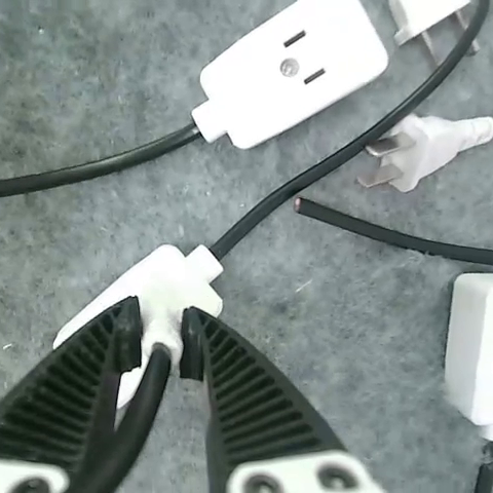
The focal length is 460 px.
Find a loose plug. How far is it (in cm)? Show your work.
Location: (419, 149)
Endpoints: (361, 184), (463, 119)
Size in the image = √((463 − 361)² + (184 − 119)²) = 121 px
Physical size ≈ 3.9 cm
Depth = focal length × physical size ÷ size in the image = 460 × 3.9 ÷ 121 = 14.8 cm
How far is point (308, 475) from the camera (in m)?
0.076
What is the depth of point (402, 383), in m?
0.162
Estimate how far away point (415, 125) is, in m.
0.149
